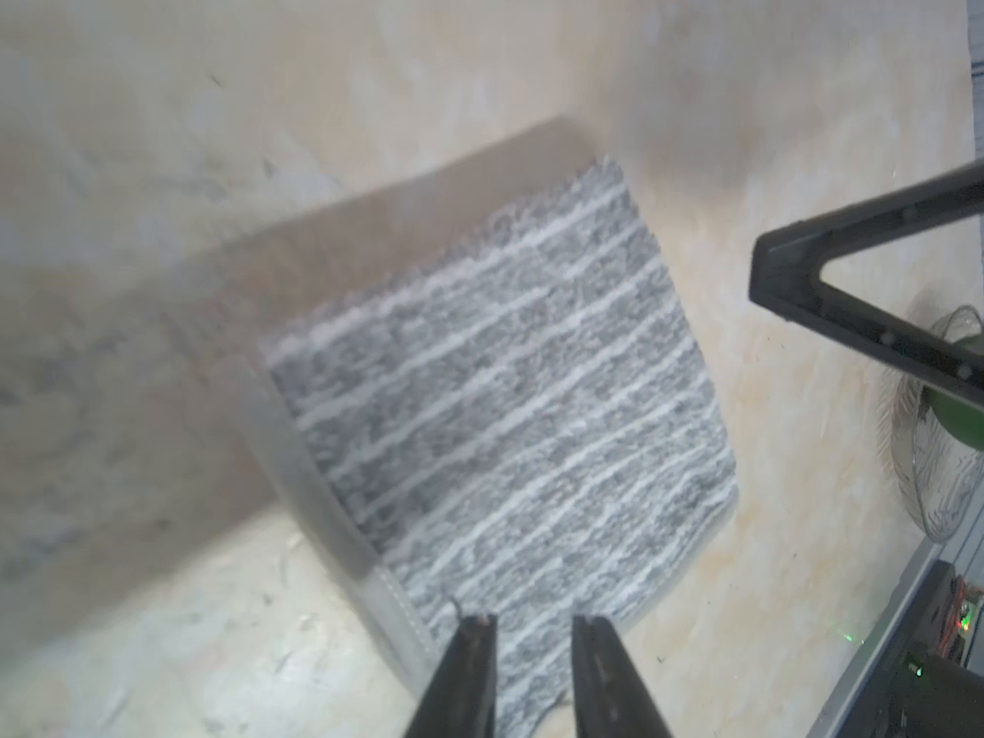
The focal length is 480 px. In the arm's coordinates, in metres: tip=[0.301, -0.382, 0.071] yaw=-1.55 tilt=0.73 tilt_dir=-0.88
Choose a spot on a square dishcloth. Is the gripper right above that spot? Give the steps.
Square dishcloth: pixel (503, 413)
Where the gripper would land: (442, 551)
Error right in the image ≈ 0.017 m
Error up in the image ≈ 0.031 m
Image right, in the arm's axes = (cos(yaw), sin(yaw)) = (cos(-1.55), sin(-1.55)) = (0.021, -1.000)
Image up, in the arm's axes = (-sin(yaw), cos(yaw)) = (1.000, 0.021)
Move = error right × image right + error up × image up = 0.017 × (0.021, -1.000) + 0.031 × (1.000, 0.021) = (0.031, -0.016) m
New position = tip + move = (0.301, -0.382) + (0.031, -0.016) = (0.332, -0.398) m
Distance to move = √(0.031² + (-0.016)²) = 0.035 m
Lined up (within 0.02 m)? 0.035 ≥ 0.02, so no
